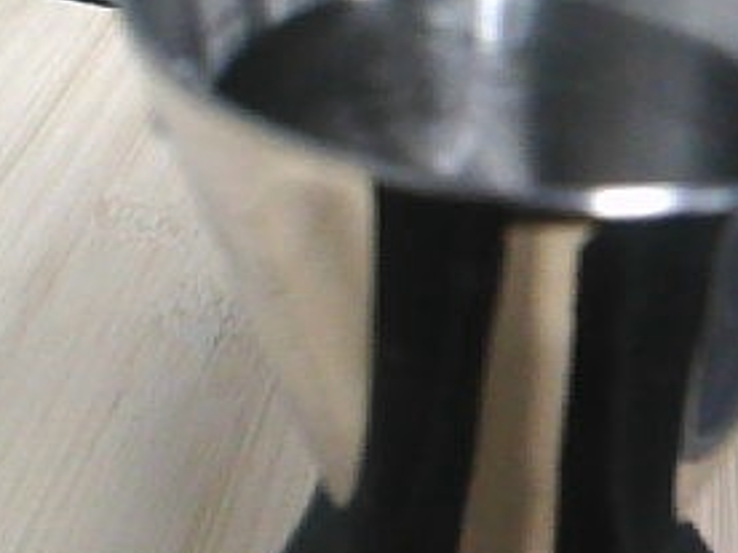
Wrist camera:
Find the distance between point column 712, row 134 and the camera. The camera is 10.9 cm from point column 712, row 134.
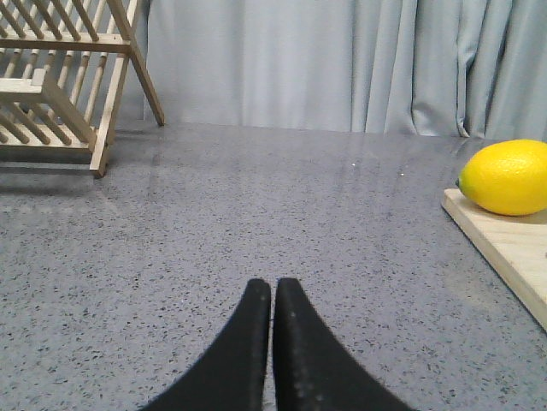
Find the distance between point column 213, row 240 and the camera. The camera is 35.3 cm from point column 213, row 240.
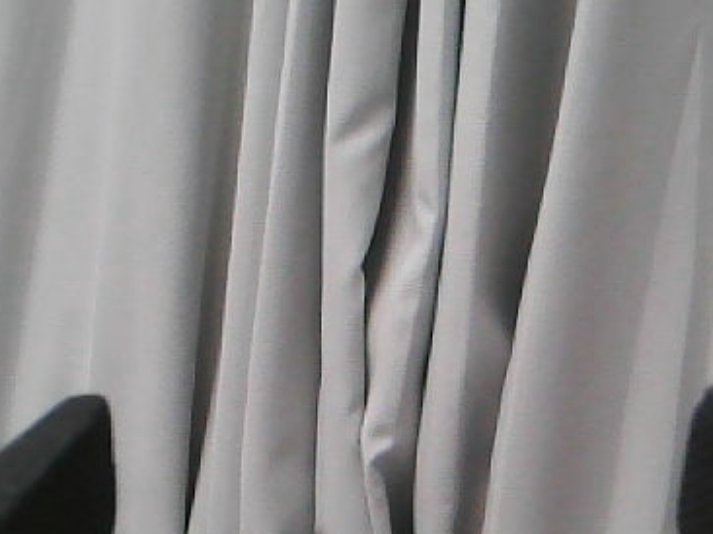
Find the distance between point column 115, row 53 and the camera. The camera is 75.0 cm from point column 115, row 53.
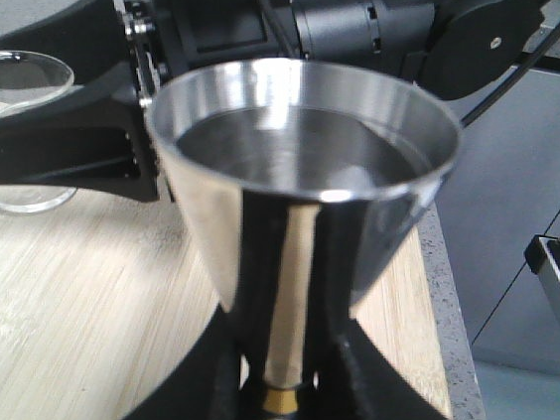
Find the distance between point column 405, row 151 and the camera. The camera is 9.4 cm from point column 405, row 151.
